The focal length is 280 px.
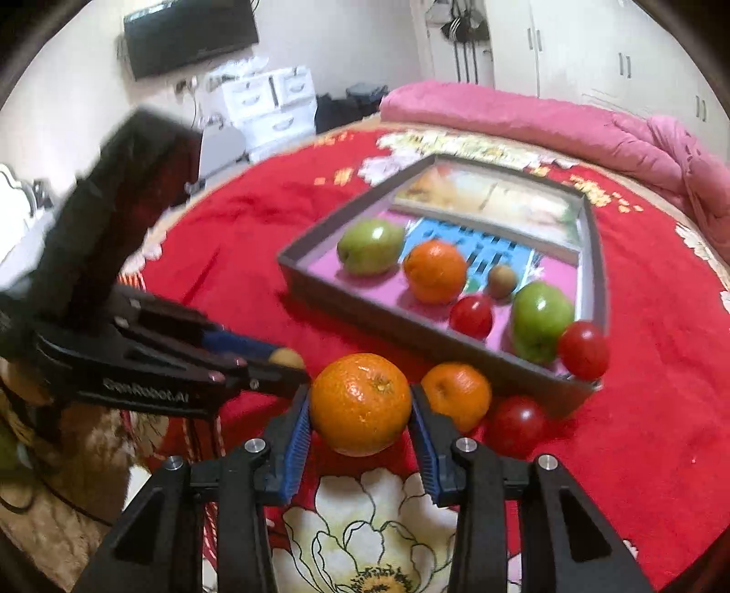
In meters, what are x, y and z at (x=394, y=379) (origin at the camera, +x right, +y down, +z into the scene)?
(0.011, 0.021, 0.096)

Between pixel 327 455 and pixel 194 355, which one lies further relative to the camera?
pixel 327 455

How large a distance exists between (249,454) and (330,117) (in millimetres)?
1769

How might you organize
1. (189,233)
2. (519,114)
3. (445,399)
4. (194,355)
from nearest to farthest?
(194,355) < (445,399) < (189,233) < (519,114)

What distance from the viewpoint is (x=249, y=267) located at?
0.821 ft

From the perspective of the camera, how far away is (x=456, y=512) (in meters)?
0.106

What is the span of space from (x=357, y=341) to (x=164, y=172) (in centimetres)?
14.7

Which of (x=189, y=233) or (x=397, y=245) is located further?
(x=189, y=233)

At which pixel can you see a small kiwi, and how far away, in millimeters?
(501, 280), 174 millimeters

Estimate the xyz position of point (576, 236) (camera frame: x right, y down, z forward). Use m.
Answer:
(0.212, -0.082, 0.207)

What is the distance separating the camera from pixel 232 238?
0.296 meters

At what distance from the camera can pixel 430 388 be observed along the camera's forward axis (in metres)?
0.130

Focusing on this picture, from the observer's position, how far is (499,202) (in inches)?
10.39

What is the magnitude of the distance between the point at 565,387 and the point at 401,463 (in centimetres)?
9.0

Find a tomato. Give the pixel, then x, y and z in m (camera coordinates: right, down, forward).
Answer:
(517,424), at (0.074, 0.050, 0.111)

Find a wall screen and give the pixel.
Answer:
[189, 33]

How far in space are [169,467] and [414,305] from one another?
16.8cm

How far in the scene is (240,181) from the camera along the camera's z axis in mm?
432

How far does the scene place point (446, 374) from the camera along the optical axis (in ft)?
0.427

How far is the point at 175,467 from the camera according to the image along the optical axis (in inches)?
2.21
